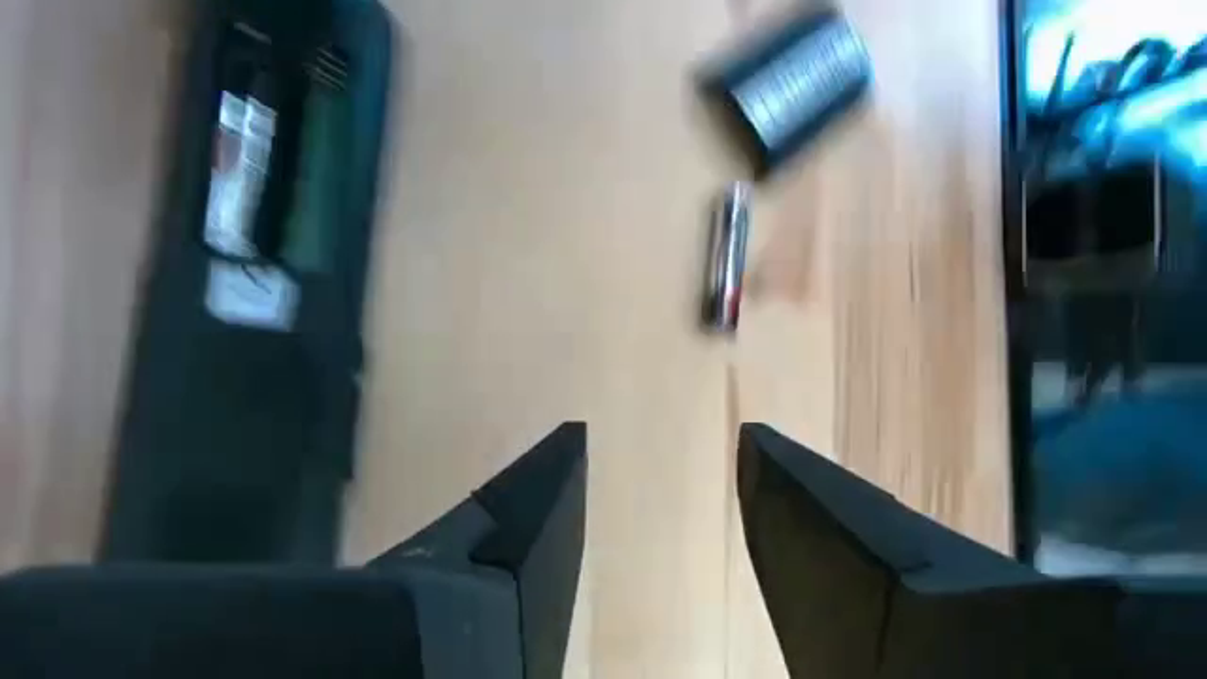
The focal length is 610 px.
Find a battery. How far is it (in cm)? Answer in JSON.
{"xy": [727, 259], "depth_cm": 18.4}
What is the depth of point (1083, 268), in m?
0.23
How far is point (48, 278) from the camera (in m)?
0.12
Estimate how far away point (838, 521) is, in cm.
6.9
